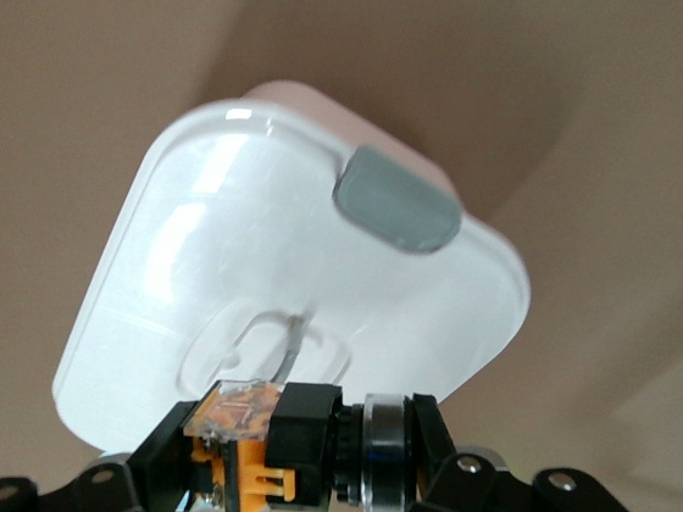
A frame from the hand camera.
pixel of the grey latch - (x=396, y=200)
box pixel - (x=284, y=279)
